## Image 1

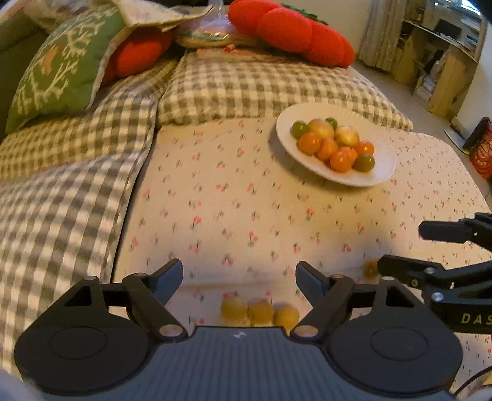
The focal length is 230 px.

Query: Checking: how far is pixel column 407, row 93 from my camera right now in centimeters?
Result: 149.9
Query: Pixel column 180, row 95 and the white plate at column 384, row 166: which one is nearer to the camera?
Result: white plate at column 384, row 166
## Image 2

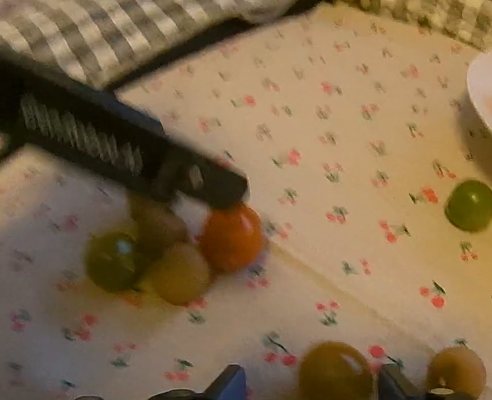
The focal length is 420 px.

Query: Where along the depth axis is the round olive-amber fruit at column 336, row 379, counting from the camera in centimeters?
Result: 13.0
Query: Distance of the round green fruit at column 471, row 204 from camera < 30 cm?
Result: Yes.
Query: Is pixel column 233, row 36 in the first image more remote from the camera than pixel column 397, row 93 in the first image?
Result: No.
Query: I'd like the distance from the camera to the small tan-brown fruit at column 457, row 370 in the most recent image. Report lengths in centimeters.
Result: 14.1
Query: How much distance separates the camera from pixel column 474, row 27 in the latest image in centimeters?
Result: 35.7
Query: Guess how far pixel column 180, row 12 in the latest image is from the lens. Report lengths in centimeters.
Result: 36.2
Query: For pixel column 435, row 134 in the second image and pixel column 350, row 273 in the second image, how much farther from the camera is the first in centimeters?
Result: 7.2
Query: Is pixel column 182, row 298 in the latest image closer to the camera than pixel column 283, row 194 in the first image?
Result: Yes.
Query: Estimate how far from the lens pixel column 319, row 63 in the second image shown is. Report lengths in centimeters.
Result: 35.4
